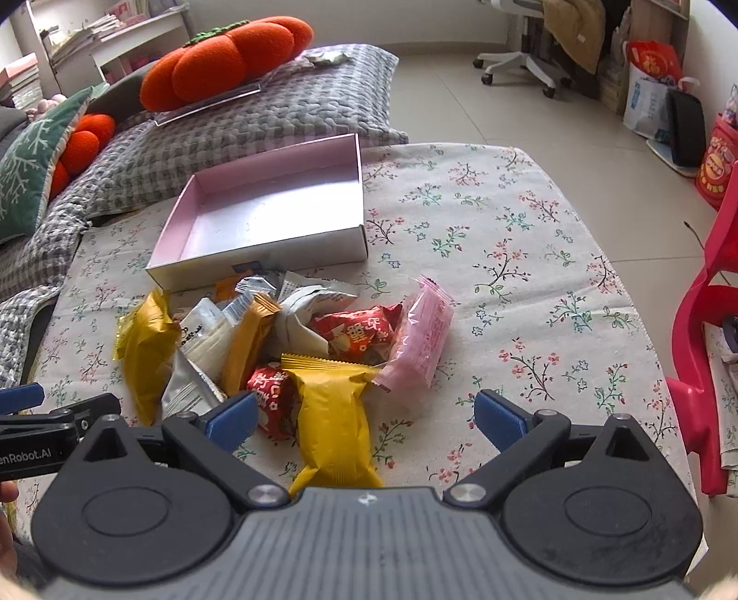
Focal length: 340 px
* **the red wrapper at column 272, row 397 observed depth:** 24.0 cm.
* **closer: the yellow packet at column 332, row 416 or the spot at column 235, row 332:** The yellow packet at column 332, row 416.
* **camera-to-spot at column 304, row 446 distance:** 21.3 cm.
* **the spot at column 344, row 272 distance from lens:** 34.0 cm.
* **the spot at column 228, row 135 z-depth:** 45.1 cm.
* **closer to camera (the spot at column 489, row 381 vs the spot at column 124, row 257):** The spot at column 489, row 381.
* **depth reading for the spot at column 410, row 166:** 43.1 cm.
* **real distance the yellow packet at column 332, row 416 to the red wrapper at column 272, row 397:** 5.3 cm.
